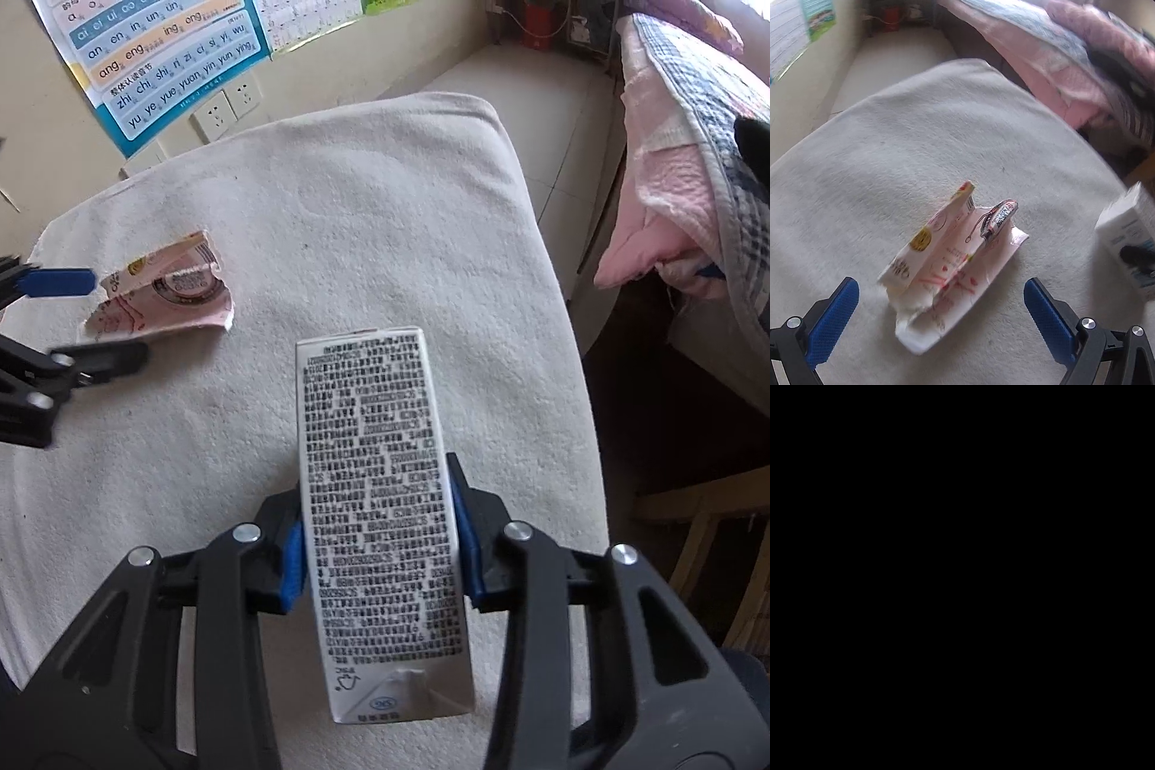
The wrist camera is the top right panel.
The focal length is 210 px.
In camera coordinates, the torn pink-and-white wrapper at (x=951, y=265) has a depth of 11.1 centimetres.
Edge to edge, the torn pink-and-white wrapper at (x=951, y=265) spans 5.3 centimetres.
